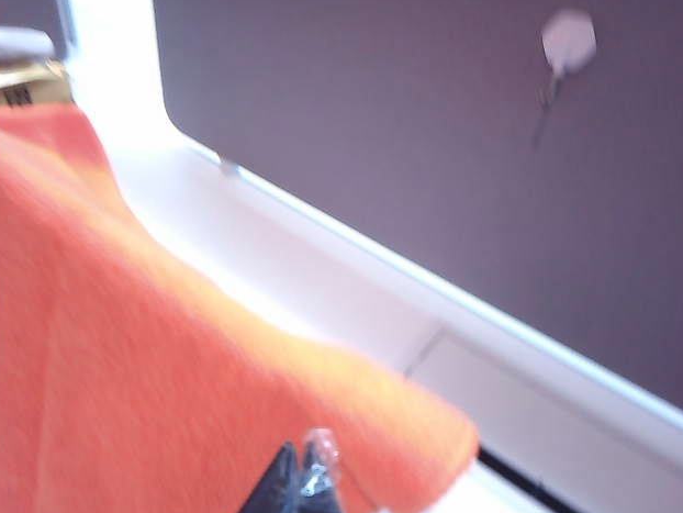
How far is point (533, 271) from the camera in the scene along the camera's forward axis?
396 mm

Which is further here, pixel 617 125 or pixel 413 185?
pixel 413 185

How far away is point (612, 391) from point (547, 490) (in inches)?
4.64

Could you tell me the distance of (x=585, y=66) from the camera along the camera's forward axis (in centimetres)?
30.1

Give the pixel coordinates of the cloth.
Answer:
(156, 359)

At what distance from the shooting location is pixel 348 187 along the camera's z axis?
474 mm

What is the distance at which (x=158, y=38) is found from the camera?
0.537m

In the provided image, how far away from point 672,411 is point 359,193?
12.26 inches

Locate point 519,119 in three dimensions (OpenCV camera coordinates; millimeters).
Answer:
(122, -94, 342)

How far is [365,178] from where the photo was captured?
45.5 cm

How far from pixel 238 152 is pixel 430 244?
0.243 meters

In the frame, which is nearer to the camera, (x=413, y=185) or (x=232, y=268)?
(x=413, y=185)

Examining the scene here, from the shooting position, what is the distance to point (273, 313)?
1.434 ft

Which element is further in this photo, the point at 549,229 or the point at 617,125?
the point at 549,229

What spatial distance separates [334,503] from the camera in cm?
7.9

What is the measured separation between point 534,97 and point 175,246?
13.47 inches

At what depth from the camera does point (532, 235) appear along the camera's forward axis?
14.95 inches

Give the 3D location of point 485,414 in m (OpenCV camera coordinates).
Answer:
(0.111, 0.122, 0.384)
